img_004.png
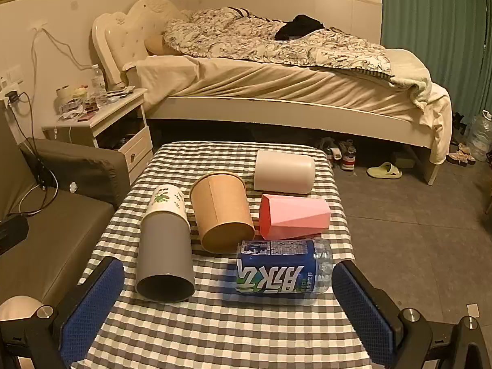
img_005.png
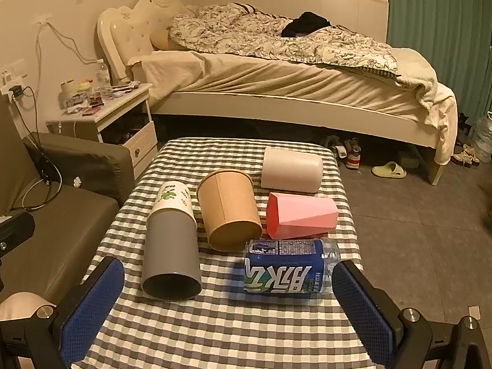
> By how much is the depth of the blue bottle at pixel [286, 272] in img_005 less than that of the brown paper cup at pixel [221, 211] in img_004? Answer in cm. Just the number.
6
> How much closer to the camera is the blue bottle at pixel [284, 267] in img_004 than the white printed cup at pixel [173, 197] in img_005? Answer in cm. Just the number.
9
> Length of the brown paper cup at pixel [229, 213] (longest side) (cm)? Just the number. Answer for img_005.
12
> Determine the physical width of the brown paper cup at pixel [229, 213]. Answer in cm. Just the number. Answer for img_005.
7
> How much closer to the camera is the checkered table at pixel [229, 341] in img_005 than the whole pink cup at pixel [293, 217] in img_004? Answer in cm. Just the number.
8
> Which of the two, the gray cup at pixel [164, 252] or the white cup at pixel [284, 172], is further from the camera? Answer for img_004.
white cup
